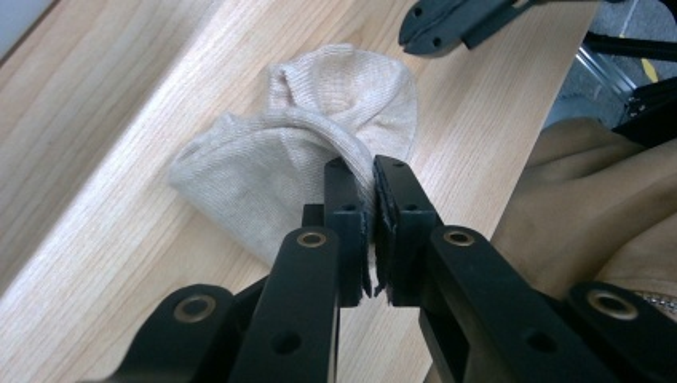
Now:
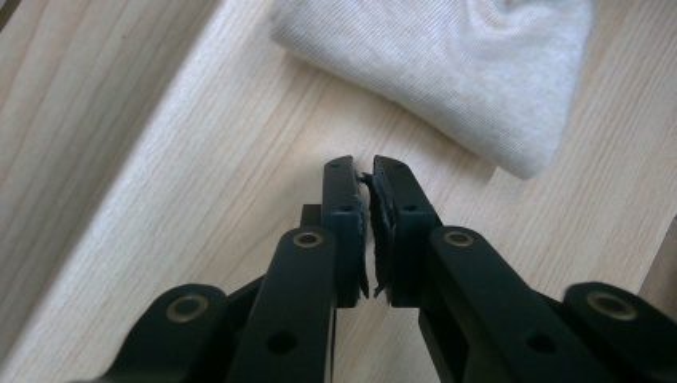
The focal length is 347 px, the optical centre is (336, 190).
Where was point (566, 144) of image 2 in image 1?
hidden
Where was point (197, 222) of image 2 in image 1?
[101, 288]
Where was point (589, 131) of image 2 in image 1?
hidden
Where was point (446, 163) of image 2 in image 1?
hidden
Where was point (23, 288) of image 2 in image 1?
out of view
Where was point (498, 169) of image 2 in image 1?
hidden
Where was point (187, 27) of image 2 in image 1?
[105, 137]
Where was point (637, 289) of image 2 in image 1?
hidden
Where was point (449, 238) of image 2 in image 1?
on the gripper
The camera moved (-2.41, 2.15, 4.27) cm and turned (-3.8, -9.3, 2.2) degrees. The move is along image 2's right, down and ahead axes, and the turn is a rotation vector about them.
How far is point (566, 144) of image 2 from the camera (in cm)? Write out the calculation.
Match in image 1: hidden, so can't triangulate
Depth ≈ 12.1 cm
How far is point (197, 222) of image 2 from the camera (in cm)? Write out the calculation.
Match in image 1: (101, 288)
Lens distortion: small
With the camera's turn undone = (101, 288) rotated by (3.8, 9.3, -2.2) degrees = (182, 263)
Disparity in y = 263 - 222 = 41 px
Pixels from centre = 263 - 190 = 73 px
Depth = (focal length × move down - pixels from centre × move ahead) / disparity = (347 × 2.15 - 73 × 4.27) / 41 = (746.05 - 311.71) / 41 = 434.34 / 41 = 10.6 cm
